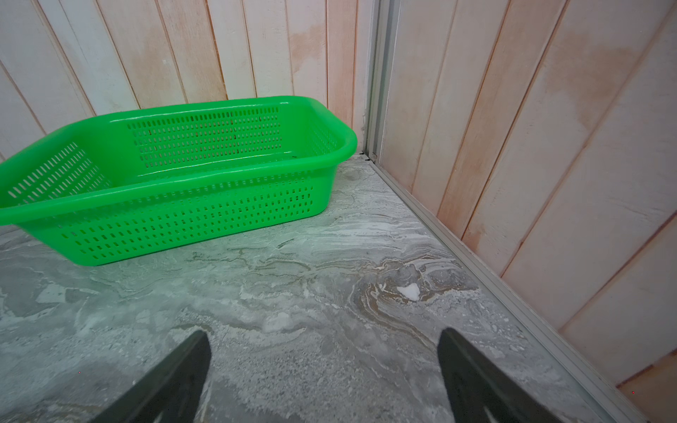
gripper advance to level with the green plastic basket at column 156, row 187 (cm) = 13
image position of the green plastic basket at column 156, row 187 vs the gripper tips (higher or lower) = higher
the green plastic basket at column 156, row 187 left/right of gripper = left
